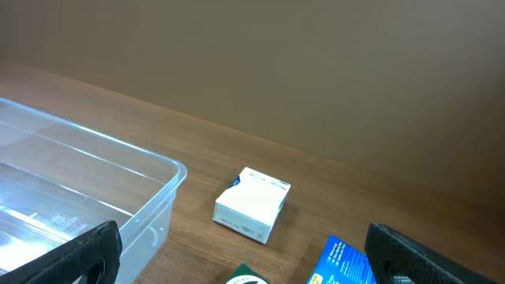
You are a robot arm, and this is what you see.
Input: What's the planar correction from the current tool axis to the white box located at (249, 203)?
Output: left by 0.2 cm and down by 14.9 cm
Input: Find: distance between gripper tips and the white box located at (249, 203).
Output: approx 25.5 cm
